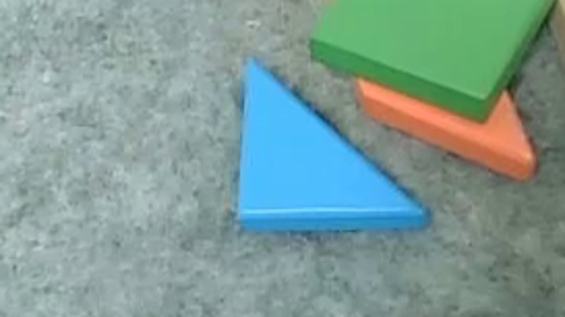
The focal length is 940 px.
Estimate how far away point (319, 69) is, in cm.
17.7
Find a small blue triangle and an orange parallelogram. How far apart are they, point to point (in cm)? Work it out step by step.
Small blue triangle: pixel (307, 179), depth ≈ 16.1 cm
Orange parallelogram: pixel (495, 141), depth ≈ 15.8 cm
Offset in the image plane ≈ 3.2 cm
Depth offset = 16.1 − 15.8 = 0.3 cm
Total distance = √(offset in the image plane² + depth offset²) = √(3.2² + 0.3²) = 3.2 cm
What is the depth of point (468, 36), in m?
0.160
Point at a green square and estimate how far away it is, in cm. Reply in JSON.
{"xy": [435, 17], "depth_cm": 16.2}
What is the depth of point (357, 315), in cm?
15.6
